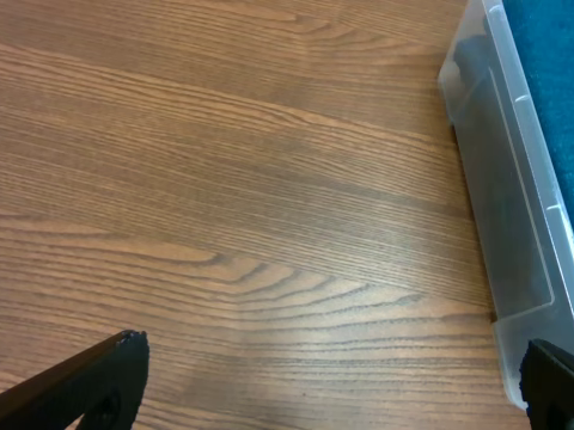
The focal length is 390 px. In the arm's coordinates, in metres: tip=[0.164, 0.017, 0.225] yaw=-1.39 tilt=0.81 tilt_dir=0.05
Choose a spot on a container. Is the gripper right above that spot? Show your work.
Container: at (537, 276)
Spot straight below the gripper: (290, 354)
Gap right in the image ≈ 0.163 m
Gap up in the image ≈ 0.052 m
Image right, in the arm's axes = (cos(yaw), sin(yaw)) = (cos(-1.39), sin(-1.39)) = (0.180, -0.984)
Image up, in the arm's axes = (-sin(yaw), cos(yaw)) = (0.984, 0.180)
Move = gap right × image right + gap up × image up = 0.163 × (0.180, -0.984) + 0.052 × (0.984, 0.180) = (0.081, -0.151) m
Target = tip + move = (0.164, 0.017) + (0.081, -0.151) = (0.245, -0.134) m
Distance to move = √(0.081² + (-0.151)²) = 0.171 m
Lined up (within 0.02 m)? 0.171 ≥ 0.02, so no
